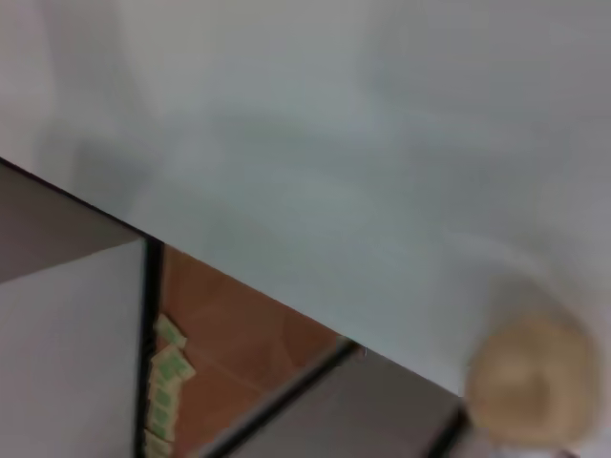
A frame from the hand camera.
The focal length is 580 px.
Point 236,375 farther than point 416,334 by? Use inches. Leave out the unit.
51.4
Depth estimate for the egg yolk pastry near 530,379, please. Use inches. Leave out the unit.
9.2
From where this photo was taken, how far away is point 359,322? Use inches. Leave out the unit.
13.0
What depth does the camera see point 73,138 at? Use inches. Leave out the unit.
17.0
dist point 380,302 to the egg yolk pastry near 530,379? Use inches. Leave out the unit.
3.9
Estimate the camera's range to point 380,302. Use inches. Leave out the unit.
12.5
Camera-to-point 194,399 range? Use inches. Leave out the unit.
68.8
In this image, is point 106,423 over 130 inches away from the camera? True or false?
false
